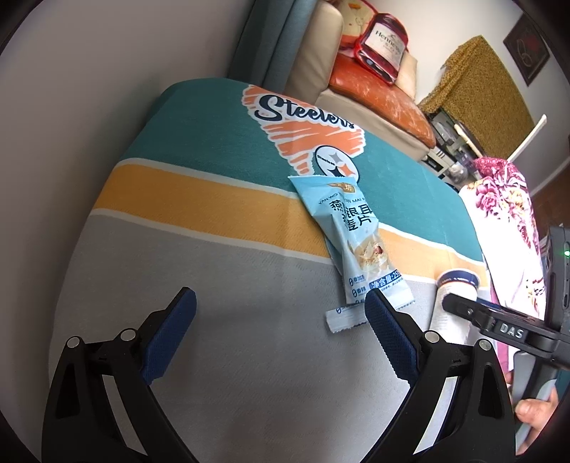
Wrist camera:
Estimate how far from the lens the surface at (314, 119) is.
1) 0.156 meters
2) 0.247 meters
2
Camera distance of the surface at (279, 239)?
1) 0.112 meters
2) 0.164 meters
2
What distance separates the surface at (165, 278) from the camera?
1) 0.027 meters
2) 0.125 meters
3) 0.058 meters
2
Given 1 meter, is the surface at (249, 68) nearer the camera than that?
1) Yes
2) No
1
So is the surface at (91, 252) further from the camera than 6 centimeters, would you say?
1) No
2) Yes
2
